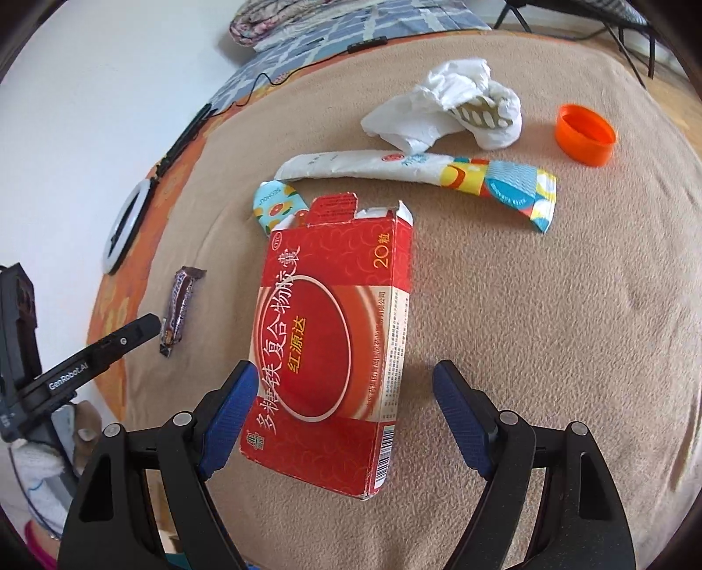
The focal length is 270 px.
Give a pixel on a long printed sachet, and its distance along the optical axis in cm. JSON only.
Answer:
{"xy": [417, 171], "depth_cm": 13.3}

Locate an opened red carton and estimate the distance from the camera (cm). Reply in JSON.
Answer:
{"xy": [334, 347], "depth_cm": 11.7}

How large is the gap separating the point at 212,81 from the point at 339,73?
3.273 feet

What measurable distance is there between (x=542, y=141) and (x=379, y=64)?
8.42 inches

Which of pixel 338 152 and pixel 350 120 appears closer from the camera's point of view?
pixel 338 152

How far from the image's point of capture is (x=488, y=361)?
0.11 m

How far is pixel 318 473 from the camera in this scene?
101mm

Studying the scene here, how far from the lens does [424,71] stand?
0.20 meters

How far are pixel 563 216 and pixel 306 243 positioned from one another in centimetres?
14.4

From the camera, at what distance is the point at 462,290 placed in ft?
0.40

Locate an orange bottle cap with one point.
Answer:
(586,134)

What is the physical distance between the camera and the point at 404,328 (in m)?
0.12

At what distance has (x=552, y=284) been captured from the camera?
102 millimetres

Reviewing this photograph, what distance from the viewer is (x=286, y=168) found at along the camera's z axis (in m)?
0.19

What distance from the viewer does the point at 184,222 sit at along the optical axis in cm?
27.9

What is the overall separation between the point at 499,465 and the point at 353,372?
7.1 cm

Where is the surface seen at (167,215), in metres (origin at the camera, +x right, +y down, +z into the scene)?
(-0.285, -0.120, 0.351)

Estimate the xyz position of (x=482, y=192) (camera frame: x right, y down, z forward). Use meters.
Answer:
(0.068, -0.049, 0.116)

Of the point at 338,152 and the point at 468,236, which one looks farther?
the point at 338,152

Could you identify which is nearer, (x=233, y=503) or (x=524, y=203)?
(x=524, y=203)
